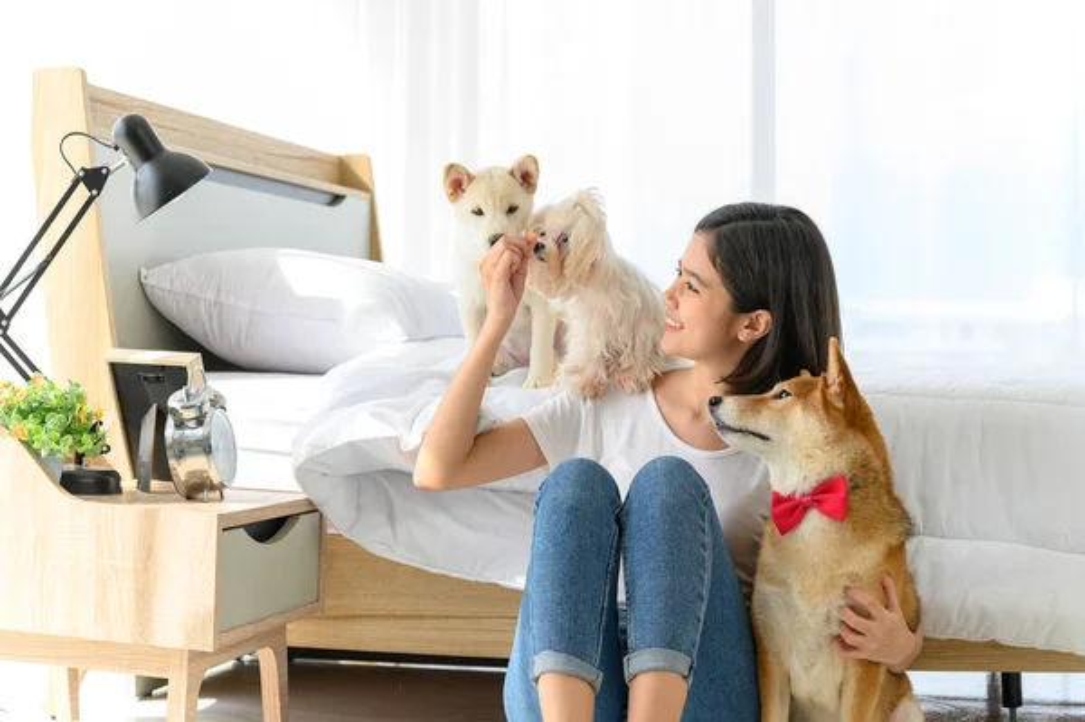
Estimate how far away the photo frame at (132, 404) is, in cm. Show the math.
Endpoints: (153, 349), (153, 490)
Physical size ≈ 23.5 cm
Size in the image = 490 − 349 = 141 px
Focal length ≈ 1260 px
Distance from the camera = focal length × physical size / size in the image = 1260 × 23.5 / 141 = 210.0 cm
